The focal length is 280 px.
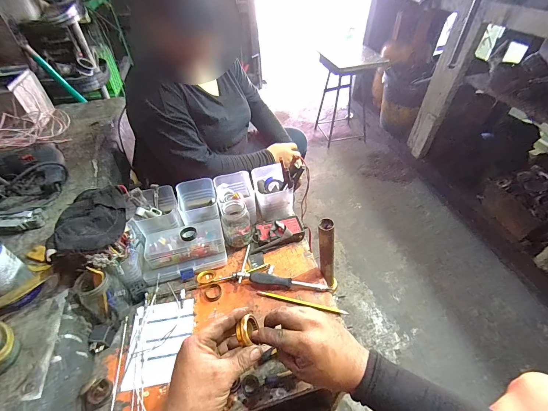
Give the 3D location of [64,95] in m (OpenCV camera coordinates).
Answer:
(-0.776, -0.407, 1.032)

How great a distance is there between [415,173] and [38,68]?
1712mm

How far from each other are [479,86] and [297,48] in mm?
1577

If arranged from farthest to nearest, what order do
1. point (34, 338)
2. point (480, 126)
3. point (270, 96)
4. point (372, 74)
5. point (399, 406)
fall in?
point (270, 96) → point (372, 74) → point (480, 126) → point (34, 338) → point (399, 406)

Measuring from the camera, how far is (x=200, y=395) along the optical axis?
0.319m

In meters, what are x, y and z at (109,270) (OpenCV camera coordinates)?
(-0.298, 0.117, 0.504)

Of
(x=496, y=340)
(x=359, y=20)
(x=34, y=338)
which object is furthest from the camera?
(x=359, y=20)

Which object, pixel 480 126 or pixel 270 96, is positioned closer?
pixel 480 126

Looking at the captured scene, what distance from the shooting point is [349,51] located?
90.32 inches

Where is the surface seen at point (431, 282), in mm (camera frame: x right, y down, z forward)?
(611, 301, 1082)

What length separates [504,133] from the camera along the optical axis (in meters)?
1.528

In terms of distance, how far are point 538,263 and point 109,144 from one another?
1.559 m

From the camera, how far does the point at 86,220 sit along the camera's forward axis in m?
0.492

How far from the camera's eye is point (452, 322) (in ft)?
3.179

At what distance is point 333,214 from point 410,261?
390 millimetres

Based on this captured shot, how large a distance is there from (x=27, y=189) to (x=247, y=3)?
199.9 cm

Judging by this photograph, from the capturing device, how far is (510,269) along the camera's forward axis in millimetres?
1114

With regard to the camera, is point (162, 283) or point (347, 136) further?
point (347, 136)

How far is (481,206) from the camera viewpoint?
125.1cm

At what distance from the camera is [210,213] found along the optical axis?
629 mm

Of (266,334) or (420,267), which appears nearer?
(266,334)

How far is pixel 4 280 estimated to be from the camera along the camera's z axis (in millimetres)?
430

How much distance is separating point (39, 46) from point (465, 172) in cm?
197.9
